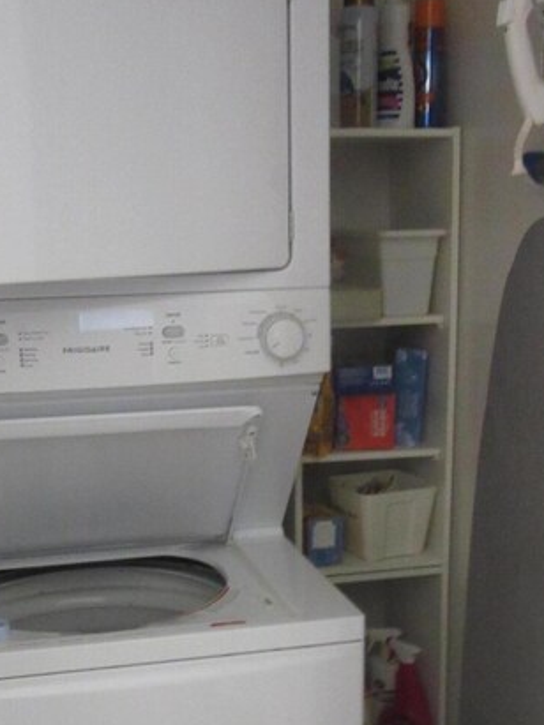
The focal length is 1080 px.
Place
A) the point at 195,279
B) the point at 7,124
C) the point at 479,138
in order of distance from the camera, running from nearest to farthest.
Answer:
the point at 7,124 → the point at 195,279 → the point at 479,138

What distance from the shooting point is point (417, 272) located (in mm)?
2615

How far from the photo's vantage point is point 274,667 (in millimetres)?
1812

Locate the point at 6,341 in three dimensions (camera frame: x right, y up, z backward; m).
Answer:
(-0.48, 0.04, -1.96)

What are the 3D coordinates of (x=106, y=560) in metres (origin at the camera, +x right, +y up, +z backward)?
(-0.35, -0.42, -2.24)

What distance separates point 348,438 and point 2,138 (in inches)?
49.4

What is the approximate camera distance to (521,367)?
83.0 inches

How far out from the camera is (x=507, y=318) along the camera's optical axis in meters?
2.18

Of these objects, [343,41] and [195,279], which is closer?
[195,279]

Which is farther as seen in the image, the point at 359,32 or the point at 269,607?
the point at 359,32

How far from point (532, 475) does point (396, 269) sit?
721mm

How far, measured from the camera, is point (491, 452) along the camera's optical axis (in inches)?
87.4

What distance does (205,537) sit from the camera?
2.31m

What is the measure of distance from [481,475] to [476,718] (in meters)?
0.52

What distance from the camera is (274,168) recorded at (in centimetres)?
194

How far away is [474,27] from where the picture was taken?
8.35 feet

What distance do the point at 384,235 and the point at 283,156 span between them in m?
0.64

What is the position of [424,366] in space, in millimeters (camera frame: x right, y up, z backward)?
(373, -13, -2685)

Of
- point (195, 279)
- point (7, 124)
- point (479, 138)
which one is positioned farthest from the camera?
point (479, 138)

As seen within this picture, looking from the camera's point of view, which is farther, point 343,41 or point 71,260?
point 343,41

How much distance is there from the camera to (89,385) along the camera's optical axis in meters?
2.00

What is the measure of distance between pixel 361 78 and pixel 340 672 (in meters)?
1.42

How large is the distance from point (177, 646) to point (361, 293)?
1086 millimetres
